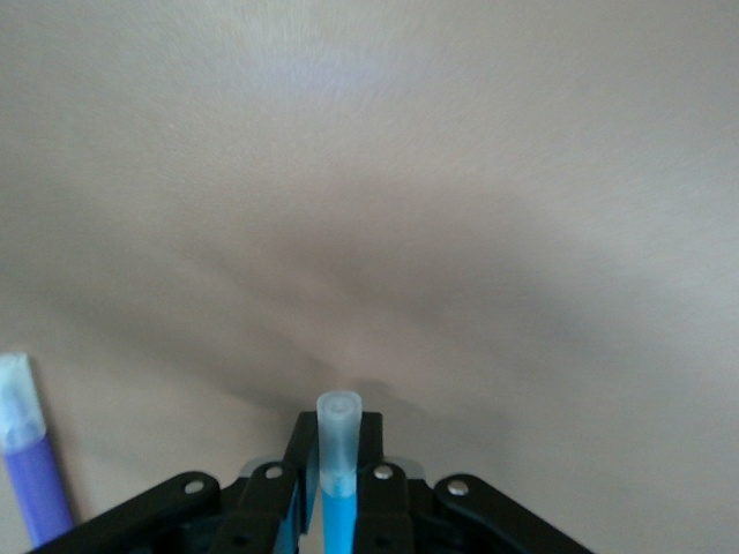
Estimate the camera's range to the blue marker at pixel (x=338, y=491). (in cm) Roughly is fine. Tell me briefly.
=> Estimated at 15 centimetres.
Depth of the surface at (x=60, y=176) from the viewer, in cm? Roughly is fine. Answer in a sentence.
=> That's 15 centimetres.
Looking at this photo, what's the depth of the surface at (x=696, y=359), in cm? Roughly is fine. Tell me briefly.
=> 18 centimetres or so.
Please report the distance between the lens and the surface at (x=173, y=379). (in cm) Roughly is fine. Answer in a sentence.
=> I'd estimate 18 centimetres.
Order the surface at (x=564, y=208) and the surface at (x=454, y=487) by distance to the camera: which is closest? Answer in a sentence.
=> The surface at (x=454, y=487) is closer to the camera.
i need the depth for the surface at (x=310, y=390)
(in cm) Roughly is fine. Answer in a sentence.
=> It's roughly 18 centimetres from the lens.
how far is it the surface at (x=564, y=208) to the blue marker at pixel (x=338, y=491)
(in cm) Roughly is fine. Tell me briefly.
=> Around 13 centimetres.
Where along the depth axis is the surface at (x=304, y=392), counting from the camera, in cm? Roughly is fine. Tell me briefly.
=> Around 18 centimetres.
